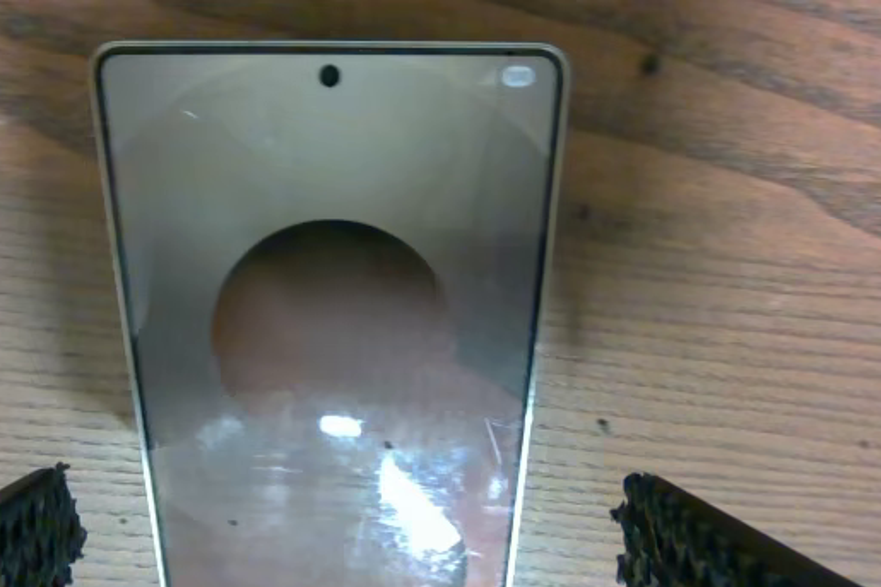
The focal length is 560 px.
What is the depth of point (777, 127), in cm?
10.6
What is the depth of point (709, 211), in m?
0.111
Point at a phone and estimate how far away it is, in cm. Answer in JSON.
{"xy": [332, 170], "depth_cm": 9.7}
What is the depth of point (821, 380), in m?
0.124
